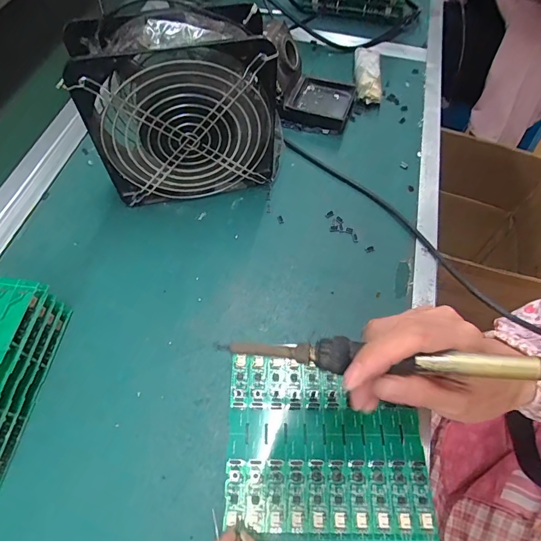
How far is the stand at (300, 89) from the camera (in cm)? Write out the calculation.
Endpoints: (263, 32), (350, 113)
Real span ≈ 13.2 cm
Apparent span = √((350 - 263)² + (113 - 32)²) = 119 px
Focal length ≈ 380 px
Distance = focal length · real span / apparent span = 380 · 13.2 / 119 = 42.2 cm
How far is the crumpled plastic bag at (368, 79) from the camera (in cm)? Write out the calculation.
Endpoints: (365, 47), (369, 104)
Real span ≈ 7.0 cm
Apparent span = √((369 - 365)² + (104 - 47)²) = 57 px
Distance = focal length · real span / apparent span = 380 · 7.0 / 57 = 46.7 cm
